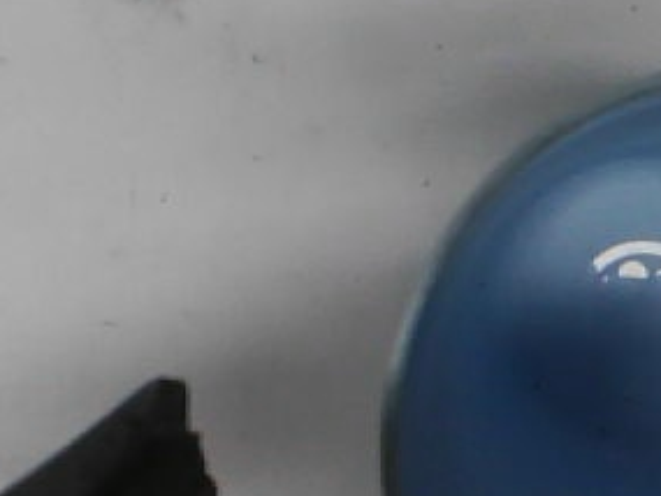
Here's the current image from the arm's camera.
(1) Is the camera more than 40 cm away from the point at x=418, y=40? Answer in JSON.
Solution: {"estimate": false}
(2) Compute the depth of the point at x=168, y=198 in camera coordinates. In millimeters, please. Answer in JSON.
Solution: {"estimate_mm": 197}
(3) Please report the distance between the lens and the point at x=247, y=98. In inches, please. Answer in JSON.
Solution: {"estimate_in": 7.7}
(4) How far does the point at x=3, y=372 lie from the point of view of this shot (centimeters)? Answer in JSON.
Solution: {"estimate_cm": 20.3}
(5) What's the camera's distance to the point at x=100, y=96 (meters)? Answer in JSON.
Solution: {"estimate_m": 0.198}
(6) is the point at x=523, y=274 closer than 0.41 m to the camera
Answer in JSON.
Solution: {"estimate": true}
